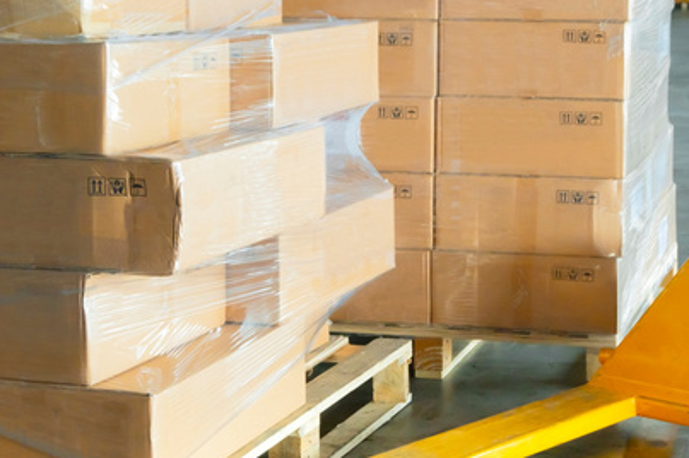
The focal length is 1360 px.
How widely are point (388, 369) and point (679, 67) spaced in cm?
1019

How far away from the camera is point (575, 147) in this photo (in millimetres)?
3864

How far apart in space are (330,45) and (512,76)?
80cm

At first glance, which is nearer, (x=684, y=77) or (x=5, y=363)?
(x=5, y=363)

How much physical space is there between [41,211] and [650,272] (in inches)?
100

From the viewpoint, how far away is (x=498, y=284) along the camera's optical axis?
399cm

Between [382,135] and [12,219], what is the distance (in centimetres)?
162

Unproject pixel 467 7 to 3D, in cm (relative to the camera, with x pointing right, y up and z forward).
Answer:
(35, 63, 389)

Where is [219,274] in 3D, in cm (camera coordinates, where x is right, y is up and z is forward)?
(-27, -10, 298)

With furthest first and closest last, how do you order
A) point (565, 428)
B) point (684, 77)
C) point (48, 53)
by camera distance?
point (684, 77), point (565, 428), point (48, 53)

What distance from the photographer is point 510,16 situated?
3856 mm

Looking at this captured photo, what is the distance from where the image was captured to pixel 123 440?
259cm

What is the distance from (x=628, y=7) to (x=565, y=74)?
25 centimetres

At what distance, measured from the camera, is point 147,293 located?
2.73 meters

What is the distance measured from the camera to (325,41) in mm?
3238

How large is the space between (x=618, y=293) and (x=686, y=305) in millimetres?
582

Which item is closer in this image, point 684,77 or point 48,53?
point 48,53

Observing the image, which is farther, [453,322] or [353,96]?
[453,322]

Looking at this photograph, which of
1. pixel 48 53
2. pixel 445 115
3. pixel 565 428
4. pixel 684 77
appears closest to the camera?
pixel 48 53

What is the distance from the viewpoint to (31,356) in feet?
8.56

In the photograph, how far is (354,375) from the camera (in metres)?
3.57

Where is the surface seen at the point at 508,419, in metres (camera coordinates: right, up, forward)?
(0.39, -0.45, 3.20)

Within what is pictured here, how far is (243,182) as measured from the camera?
2.76 metres
